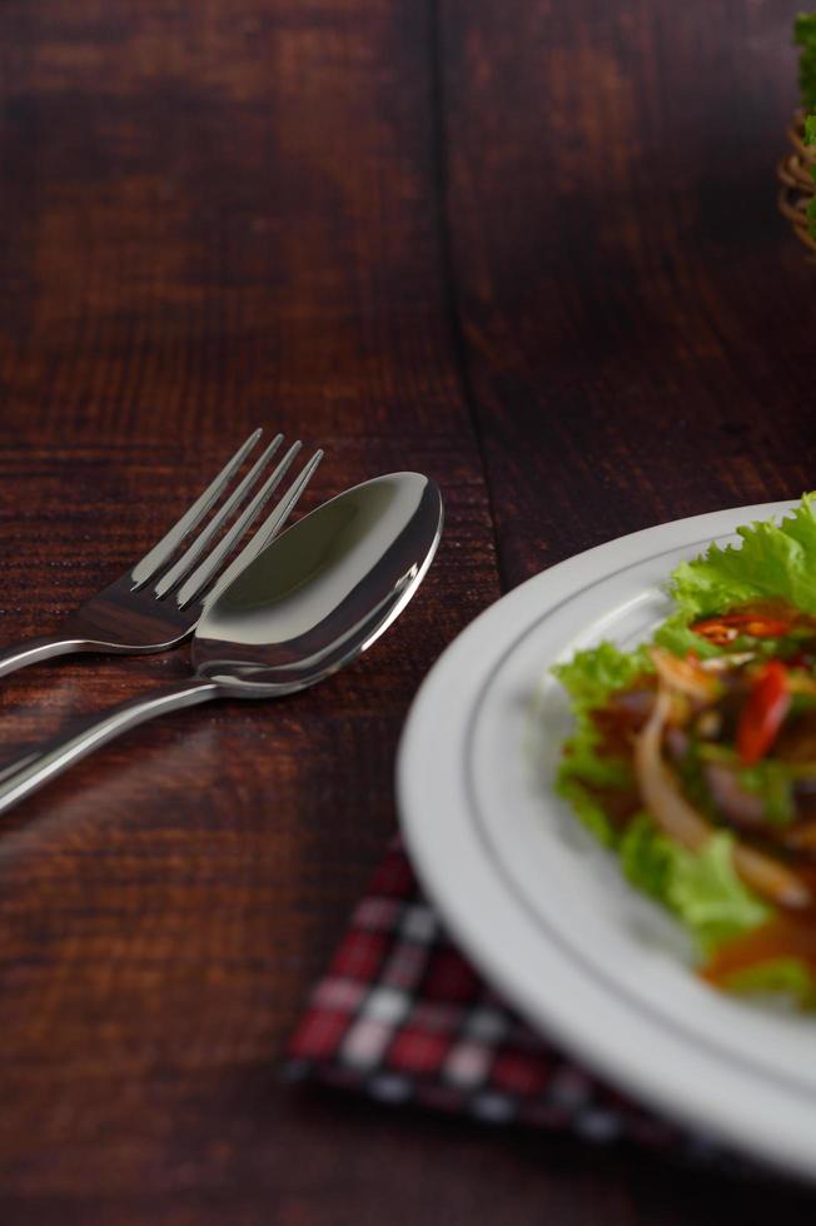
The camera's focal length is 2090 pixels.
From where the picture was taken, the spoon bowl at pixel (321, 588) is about 45.0 cm away.
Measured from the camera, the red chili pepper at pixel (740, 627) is 42.5 cm away.
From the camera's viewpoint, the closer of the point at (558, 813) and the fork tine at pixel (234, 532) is the point at (558, 813).
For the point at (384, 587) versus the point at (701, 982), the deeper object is the point at (384, 587).
